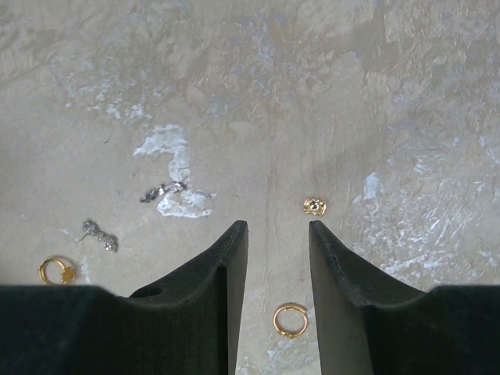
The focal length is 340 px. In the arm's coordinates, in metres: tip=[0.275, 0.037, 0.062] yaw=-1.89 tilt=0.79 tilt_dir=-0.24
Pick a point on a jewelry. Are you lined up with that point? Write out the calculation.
Jewelry: at (287, 306)
Going straight down, the gripper lands at: (285, 208)
Gap right in the picture ≈ 0.001 m
Gap up in the picture ≈ -0.062 m
Picture right, in the arm's axes = (cos(yaw), sin(yaw)) = (cos(-1.89), sin(-1.89)) = (-0.314, -0.949)
Picture up, in the arm's axes = (-sin(yaw), cos(yaw)) = (0.949, -0.314)
Move = gap right * picture right + gap up * picture up = 0.001 * (-0.314, -0.949) + (-0.062) * (0.949, -0.314) = (-0.059, 0.019) m
Goal = tip + move = (0.275, 0.037) + (-0.059, 0.019) = (0.216, 0.056) m
Length of the move = sqrt((-0.059)^2 + 0.019^2) = 0.062 m
Lined up (within 0.02 m)? 0.062 >= 0.02, so no
